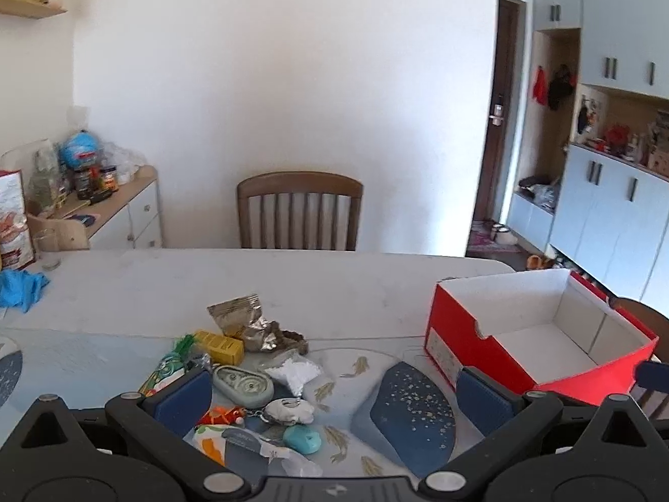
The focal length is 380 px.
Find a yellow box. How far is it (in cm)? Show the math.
Location: (225, 350)
Endpoints: (199, 344), (244, 355)
Size in the image = √((244 − 199)² + (355 − 344)²) = 46 px
Physical size ≈ 5.8 cm
Depth = focal length × physical size ÷ size in the image = 380 × 5.8 ÷ 46 = 47.9 cm
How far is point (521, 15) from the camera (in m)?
2.300
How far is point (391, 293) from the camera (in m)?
0.661
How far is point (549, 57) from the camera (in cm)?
242.9
